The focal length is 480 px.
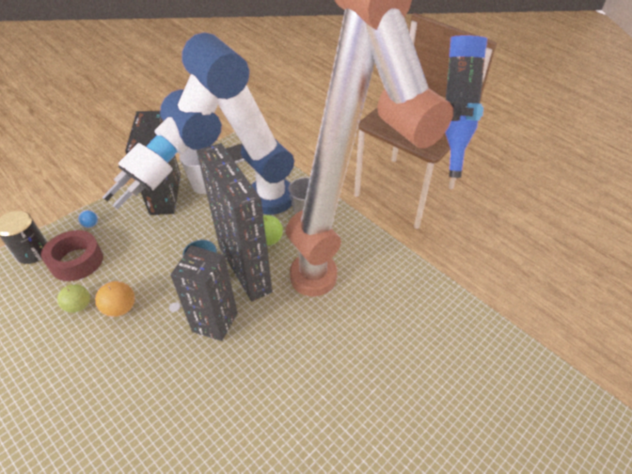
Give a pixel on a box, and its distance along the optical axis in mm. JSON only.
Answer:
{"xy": [205, 292], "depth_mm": 913}

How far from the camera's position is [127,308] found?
3.494 ft

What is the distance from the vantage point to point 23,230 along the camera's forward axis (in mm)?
1118

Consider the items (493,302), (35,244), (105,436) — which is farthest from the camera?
(493,302)

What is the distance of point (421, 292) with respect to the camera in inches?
44.18

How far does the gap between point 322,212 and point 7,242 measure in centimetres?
71.1

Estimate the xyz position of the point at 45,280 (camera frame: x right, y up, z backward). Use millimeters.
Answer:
(-611, -100, -1156)

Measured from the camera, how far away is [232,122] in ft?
3.515

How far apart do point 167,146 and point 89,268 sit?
1.157 feet

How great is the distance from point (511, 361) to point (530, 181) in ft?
6.495

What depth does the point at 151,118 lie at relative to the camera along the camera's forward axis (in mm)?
1213

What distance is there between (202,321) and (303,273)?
240mm

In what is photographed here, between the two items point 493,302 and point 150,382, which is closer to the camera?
point 150,382

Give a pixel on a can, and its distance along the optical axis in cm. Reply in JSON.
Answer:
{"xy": [21, 236], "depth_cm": 112.0}

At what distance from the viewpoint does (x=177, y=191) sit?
1.338m

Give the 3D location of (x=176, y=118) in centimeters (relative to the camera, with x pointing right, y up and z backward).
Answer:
(-28.8, 24.5, -103.4)

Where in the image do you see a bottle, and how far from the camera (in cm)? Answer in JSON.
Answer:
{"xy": [464, 91], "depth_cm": 101.4}

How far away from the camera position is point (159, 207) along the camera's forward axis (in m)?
1.271

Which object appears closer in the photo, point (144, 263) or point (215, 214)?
point (215, 214)

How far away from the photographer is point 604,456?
87.1cm
